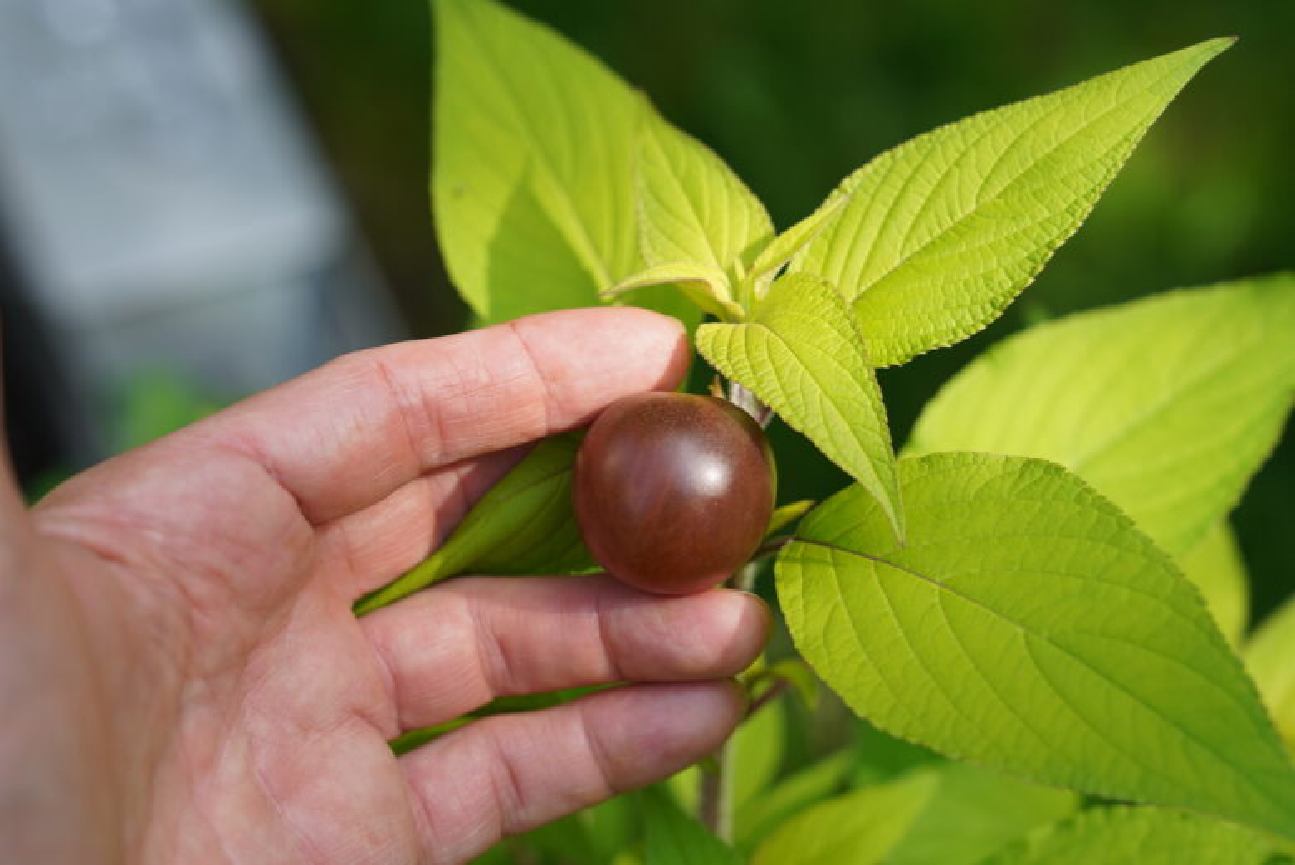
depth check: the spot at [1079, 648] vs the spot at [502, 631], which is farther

spot at [502, 631]

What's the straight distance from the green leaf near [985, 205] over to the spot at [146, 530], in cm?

12.6

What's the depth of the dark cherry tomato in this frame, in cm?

27.2

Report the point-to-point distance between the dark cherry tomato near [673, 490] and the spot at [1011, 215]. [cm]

5.9

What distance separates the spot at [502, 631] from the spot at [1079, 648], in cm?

9.5

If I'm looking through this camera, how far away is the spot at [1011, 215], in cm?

27.0

